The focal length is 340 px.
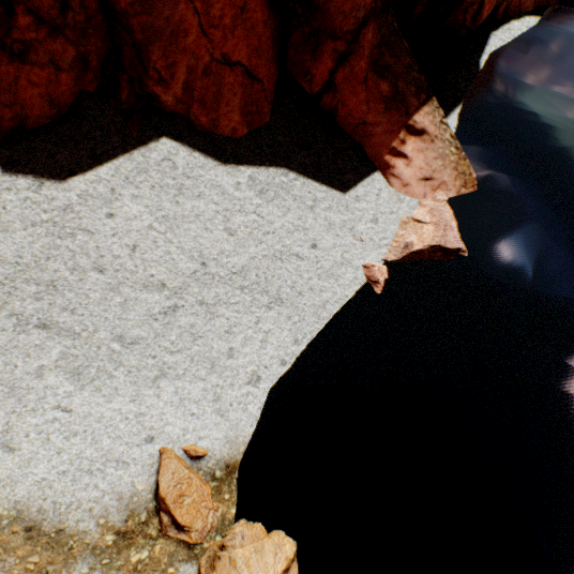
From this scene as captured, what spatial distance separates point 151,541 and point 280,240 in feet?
22.4

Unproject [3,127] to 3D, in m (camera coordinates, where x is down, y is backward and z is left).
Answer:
(-3.36, -7.04, 6.01)

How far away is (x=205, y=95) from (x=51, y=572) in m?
10.0

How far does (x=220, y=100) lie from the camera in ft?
29.0

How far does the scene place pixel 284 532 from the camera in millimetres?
6419

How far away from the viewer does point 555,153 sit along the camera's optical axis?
14045mm

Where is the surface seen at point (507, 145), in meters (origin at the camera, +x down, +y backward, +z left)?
(-5.53, -13.90, -8.55)

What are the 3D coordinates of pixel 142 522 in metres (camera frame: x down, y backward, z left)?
(4.15, -5.86, 2.55)

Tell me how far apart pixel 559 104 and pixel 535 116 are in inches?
77.0

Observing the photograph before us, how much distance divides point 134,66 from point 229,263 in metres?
5.18

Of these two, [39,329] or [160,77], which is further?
[160,77]

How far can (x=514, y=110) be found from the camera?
15243 millimetres

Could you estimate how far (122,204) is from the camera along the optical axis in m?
7.61

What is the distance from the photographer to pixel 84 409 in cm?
623

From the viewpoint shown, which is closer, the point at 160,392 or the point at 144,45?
the point at 160,392

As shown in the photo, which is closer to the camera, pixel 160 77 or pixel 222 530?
pixel 222 530

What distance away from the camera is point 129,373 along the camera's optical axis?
6.70 m

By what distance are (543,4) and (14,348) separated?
31445 millimetres

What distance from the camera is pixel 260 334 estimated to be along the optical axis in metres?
8.06

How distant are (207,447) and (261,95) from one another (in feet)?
29.5

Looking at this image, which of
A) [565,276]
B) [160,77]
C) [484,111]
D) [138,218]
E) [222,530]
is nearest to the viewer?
[222,530]

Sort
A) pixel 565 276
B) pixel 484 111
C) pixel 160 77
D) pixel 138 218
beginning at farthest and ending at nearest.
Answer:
pixel 484 111 → pixel 565 276 → pixel 160 77 → pixel 138 218

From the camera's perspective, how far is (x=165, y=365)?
23.0 feet
